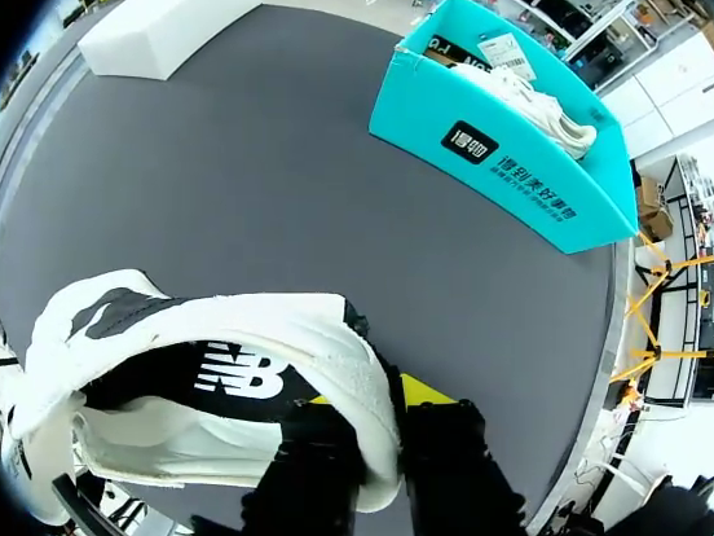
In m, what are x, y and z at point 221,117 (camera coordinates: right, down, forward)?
(-0.207, -0.224, 0.325)

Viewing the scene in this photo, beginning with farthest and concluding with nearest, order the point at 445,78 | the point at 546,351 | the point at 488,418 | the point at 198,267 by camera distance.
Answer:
the point at 546,351 → the point at 488,418 → the point at 198,267 → the point at 445,78

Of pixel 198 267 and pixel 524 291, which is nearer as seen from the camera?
pixel 198 267

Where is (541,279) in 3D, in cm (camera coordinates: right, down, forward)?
(29.1, 1.6, 36.0)

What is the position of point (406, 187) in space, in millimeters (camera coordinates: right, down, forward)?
(65, -108, 347)

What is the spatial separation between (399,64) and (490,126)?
0.119 meters

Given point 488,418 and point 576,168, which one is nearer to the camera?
point 576,168

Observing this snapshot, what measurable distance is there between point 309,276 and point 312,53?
0.391 m

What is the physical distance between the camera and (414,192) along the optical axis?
1.140 ft

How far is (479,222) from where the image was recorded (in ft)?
1.168

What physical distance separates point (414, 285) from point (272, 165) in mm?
239

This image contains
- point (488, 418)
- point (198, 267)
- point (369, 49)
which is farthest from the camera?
point (369, 49)

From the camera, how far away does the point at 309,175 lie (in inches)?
12.99

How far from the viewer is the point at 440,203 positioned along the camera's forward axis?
351 millimetres

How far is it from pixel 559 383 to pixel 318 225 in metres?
0.462

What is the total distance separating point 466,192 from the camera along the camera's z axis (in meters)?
0.361

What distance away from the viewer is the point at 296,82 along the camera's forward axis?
0.351 meters

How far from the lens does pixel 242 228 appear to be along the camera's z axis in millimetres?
308

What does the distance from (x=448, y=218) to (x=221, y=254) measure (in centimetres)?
29.4

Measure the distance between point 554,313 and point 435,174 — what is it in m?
0.297

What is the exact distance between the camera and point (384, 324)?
31.5cm

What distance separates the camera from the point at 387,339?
1.026 feet

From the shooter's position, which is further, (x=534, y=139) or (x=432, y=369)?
(x=432, y=369)
